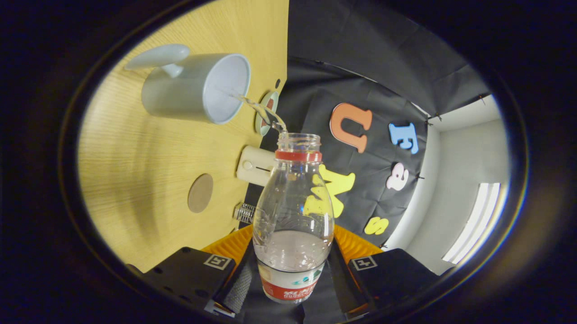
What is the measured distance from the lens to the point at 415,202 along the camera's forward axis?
1.038 m

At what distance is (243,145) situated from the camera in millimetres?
458

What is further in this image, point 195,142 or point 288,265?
point 195,142

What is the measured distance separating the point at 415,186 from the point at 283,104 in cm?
131.8

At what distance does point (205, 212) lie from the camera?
0.925 feet

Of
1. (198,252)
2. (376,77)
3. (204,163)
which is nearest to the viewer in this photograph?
(198,252)

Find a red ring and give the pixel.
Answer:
[298, 156]

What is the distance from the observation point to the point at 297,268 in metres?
0.080

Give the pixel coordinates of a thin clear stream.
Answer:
(261, 110)

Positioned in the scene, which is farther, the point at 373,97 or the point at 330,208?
the point at 373,97

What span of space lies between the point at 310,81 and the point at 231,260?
0.975 meters

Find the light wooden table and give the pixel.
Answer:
[135, 157]

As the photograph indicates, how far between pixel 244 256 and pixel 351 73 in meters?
1.172

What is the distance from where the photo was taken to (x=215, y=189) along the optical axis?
0.321 meters

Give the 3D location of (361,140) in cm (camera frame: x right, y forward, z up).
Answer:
(43.5, 85.1, 20.0)

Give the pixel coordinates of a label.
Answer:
(288,288)

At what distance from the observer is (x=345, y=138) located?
2.734 ft

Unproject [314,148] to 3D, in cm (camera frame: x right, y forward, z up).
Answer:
(1.4, 9.4, 1.4)

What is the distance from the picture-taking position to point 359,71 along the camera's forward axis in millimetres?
743

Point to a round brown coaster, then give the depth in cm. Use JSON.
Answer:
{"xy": [200, 193], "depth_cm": 24.7}

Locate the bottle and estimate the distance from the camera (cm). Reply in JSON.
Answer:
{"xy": [293, 216], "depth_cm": 8.7}

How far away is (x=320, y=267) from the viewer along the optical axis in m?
0.088

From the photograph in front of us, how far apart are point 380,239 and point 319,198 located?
1419 millimetres
